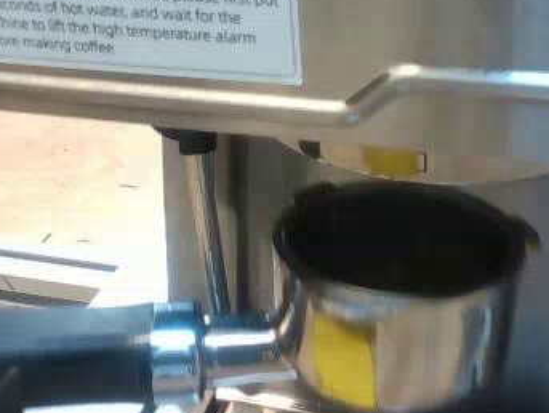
Operator: am i right that the point at column 471, row 237 is further from camera than the point at column 530, row 156
Return a boolean.
Robot: true
Operator: Looking at this photo, what's the depth of the point at column 378, row 404? Use centimeters.
Robot: 22.6 cm
Operator: Report the depth value at the point at column 135, row 167. Use centimeters.
Robot: 64.3 cm
Operator: What's the depth of the point at column 405, row 135 in this frame? Use centimeters.
Robot: 16.8 cm
Operator: What is the direct line distance between the point at column 280, row 400 and the point at column 228, row 221? Use centimeters.
Robot: 7.7 cm
